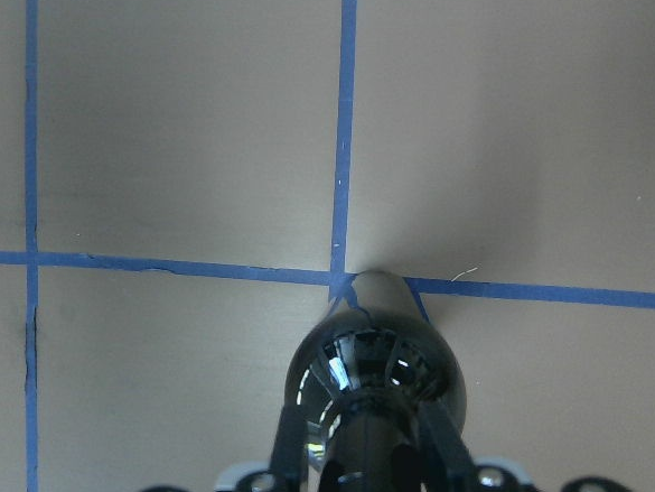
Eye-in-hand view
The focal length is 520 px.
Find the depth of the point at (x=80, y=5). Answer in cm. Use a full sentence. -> Relative to the camera, the point at (x=80, y=5) sits at a depth of 37.8 cm.
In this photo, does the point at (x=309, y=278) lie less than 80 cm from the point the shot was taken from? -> yes
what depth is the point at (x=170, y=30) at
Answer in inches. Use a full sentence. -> The point at (x=170, y=30) appears at a camera distance of 14.4 in.
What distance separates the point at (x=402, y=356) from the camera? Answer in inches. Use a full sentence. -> The point at (x=402, y=356) sits 7.4 in from the camera.
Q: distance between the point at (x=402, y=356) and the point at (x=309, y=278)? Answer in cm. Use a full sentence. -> The point at (x=402, y=356) and the point at (x=309, y=278) are 18.1 cm apart.
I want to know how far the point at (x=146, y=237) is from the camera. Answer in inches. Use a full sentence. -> The camera sees the point at (x=146, y=237) at a depth of 15.1 in.
